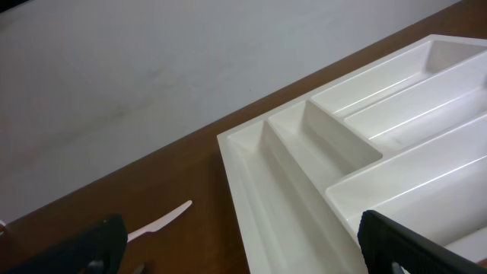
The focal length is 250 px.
what sideways move puts the gripper in line with the tray at pixel <370, 144>?
14.7 cm right.
Along the approach vector, what's the offset from the TCP to the tray at pixel <370, 144>?
18.1 cm.
